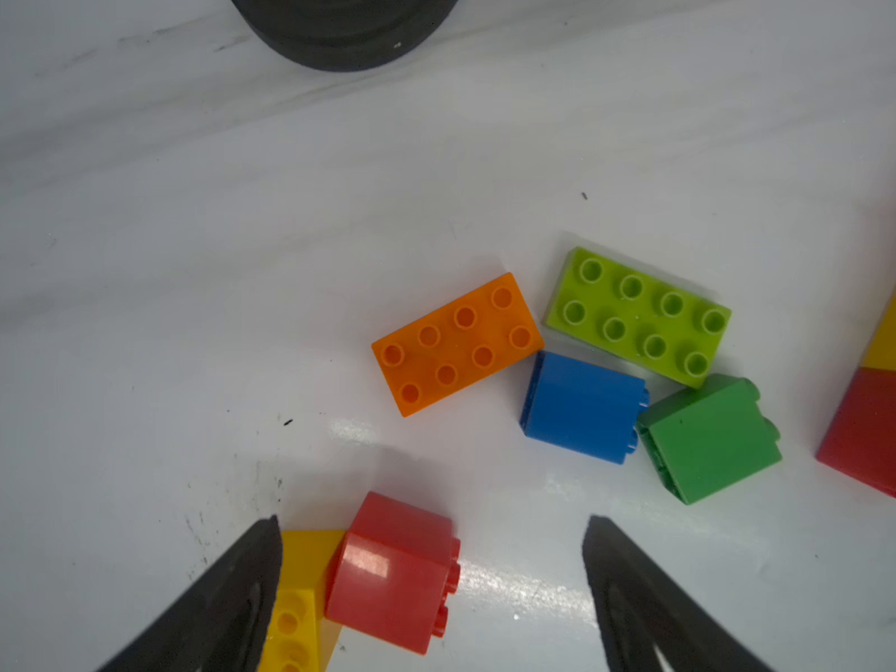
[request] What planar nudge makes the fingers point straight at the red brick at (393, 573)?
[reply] 0.6 inches to the left, then 1.8 inches down.
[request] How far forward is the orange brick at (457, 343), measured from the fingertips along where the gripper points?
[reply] 2.7 inches.
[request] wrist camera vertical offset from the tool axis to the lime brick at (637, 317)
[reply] 1.0 inches up.
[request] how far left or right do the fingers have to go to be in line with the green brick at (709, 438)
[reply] 4.0 inches to the right.
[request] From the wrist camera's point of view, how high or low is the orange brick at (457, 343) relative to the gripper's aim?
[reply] 0.6 inches up.
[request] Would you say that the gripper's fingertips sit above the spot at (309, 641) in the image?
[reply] Yes.
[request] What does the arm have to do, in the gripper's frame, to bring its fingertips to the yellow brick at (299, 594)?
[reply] 1.8 inches to the left, then 1.8 inches down, then 0.6 inches forward.
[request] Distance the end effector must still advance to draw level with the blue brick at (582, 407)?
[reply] 2.0 inches.
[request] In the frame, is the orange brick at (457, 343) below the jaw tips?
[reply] No.
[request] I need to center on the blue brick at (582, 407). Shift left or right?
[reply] Right.
